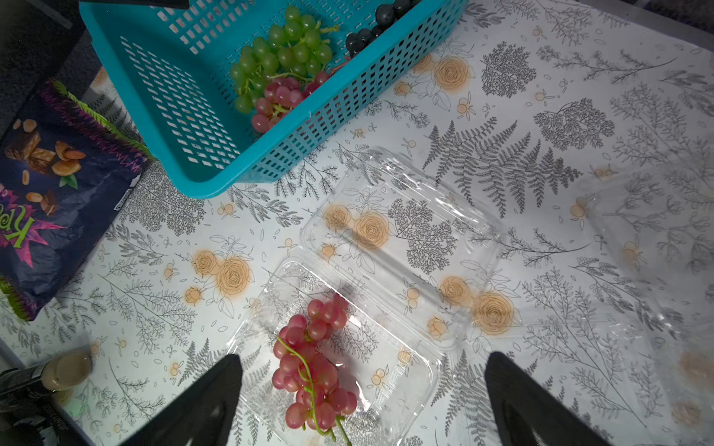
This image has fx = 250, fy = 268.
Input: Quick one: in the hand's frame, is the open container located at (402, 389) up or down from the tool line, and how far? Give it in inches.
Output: 6.7 inches down
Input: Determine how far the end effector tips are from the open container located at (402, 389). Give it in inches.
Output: 7.9 inches
